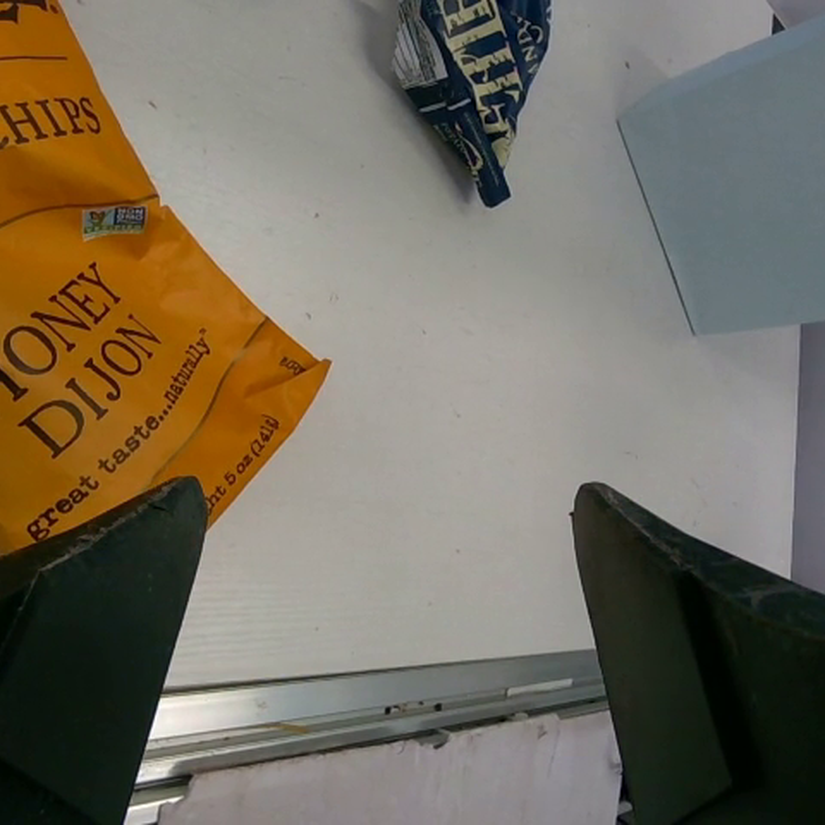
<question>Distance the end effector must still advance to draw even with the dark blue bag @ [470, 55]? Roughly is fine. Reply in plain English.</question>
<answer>Projected onto the approach axis, the distance from the fingertips to the dark blue bag @ [470, 55] comes to 13 in.</answer>
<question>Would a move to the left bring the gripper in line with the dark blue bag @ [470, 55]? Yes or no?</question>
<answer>no</answer>
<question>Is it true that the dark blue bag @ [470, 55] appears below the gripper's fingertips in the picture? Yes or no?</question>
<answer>No.</answer>
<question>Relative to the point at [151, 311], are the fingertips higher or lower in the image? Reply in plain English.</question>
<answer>The fingertips are lower in the image.</answer>
